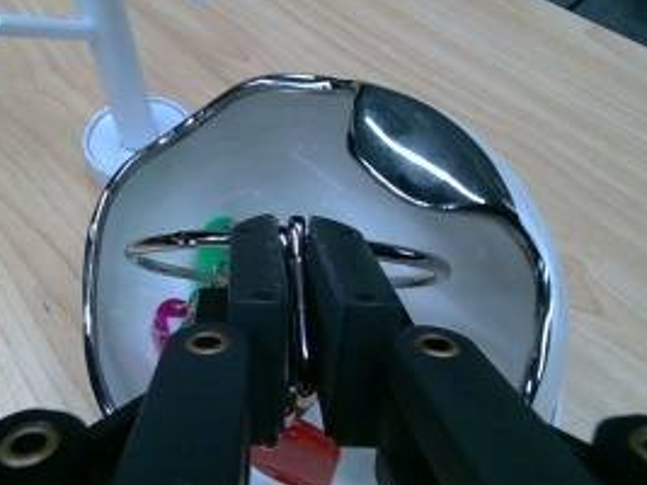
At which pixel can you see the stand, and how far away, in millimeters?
(112, 64), 214 millimeters

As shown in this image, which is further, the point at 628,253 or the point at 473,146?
the point at 628,253

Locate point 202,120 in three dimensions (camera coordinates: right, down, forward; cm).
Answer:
(-3.9, -3.9, 16.6)

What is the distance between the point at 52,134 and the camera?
0.28m

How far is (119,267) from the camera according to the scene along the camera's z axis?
0.16m

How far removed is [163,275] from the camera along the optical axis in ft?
0.58

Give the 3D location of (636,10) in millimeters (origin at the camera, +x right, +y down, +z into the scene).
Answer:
(775, -582, 1443)

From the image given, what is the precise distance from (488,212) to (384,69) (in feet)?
0.72

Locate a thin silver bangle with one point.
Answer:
[161, 246]

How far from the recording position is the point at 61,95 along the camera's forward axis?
0.29m

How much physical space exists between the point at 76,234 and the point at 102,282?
107mm

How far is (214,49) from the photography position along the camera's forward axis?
32.2 centimetres

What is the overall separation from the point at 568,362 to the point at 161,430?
21.2 centimetres

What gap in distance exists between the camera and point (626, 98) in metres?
0.32

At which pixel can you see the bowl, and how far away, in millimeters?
(100, 238), 153 millimeters

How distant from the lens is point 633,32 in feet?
4.58

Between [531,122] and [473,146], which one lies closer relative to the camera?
[473,146]

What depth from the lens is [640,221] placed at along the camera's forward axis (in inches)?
10.67

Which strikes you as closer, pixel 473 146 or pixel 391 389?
pixel 391 389

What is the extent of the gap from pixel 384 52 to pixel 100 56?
6.99 inches
